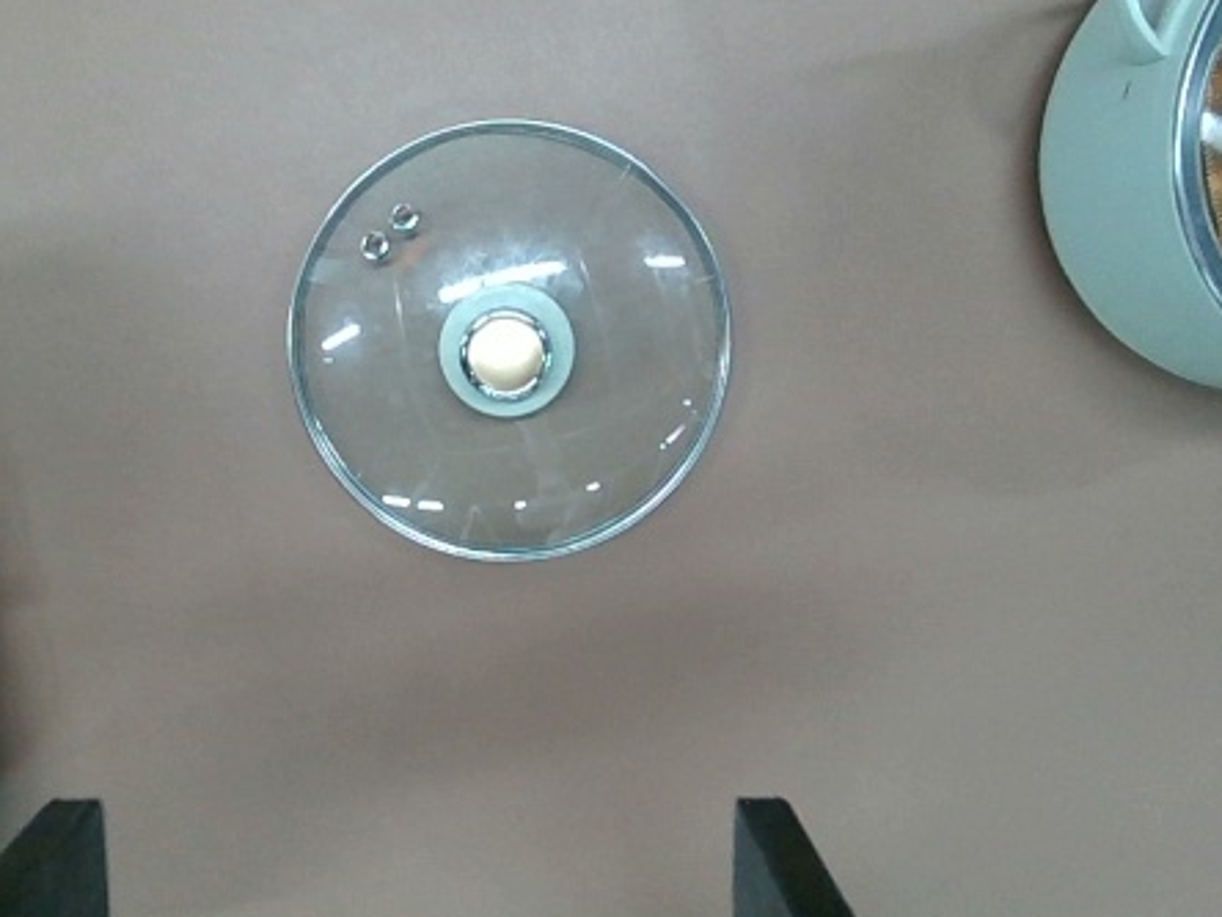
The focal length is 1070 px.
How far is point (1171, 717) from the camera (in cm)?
60.7
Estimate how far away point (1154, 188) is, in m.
0.463
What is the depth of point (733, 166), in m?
0.569
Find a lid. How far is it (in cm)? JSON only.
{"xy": [510, 326], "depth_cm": 55.9}
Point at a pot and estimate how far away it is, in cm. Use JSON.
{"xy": [1146, 257], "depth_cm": 48.8}
